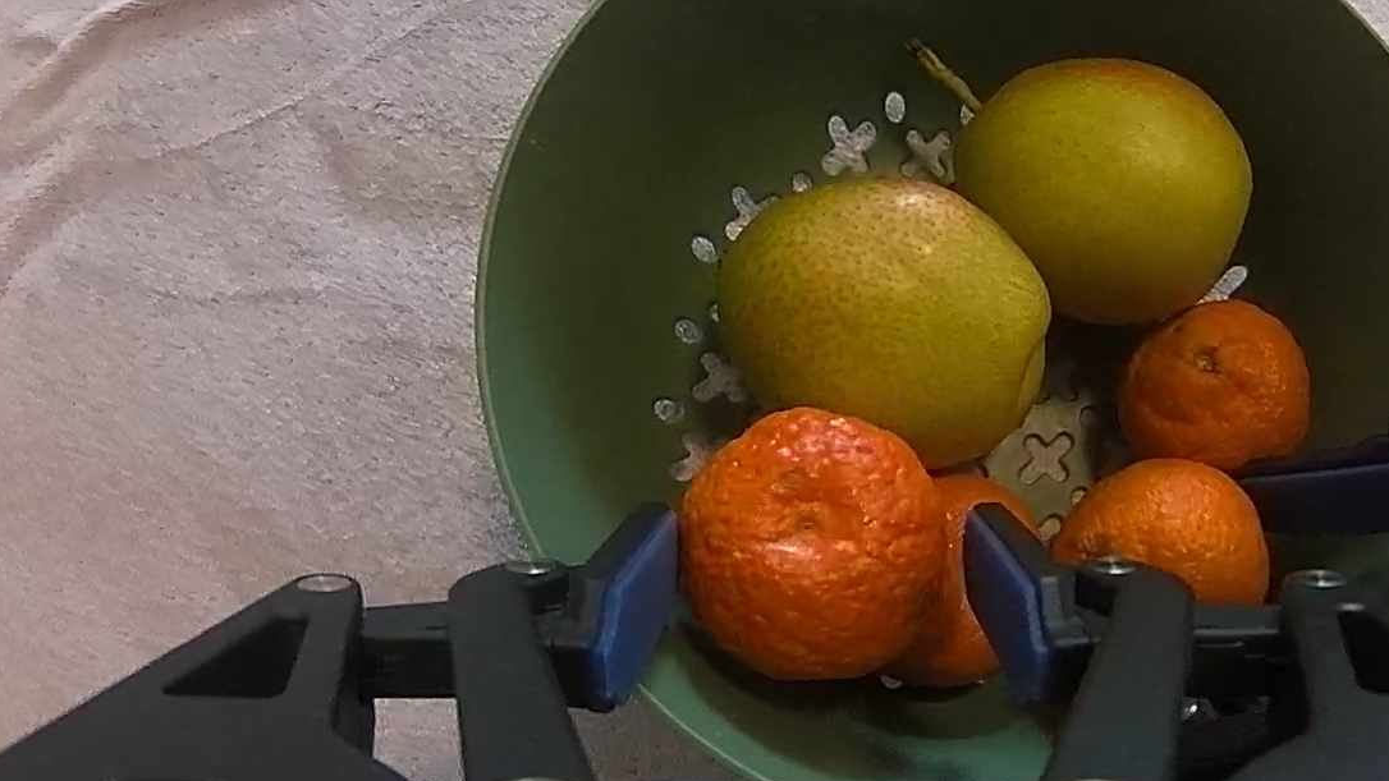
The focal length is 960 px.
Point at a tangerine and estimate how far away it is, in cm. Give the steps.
Position in the image: (810, 541)
Edges: (812, 408), (812, 679)
Size in the image = 679 - 408 = 271 px
True size ~ 4.3 cm
Depth = focal length * true size / size in the image = 960 * 4.3 / 271 = 15.2 cm
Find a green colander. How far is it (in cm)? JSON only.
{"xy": [560, 266], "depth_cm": 17.8}
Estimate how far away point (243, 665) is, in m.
0.077
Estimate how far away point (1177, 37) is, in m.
0.208
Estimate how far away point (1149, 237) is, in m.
0.194
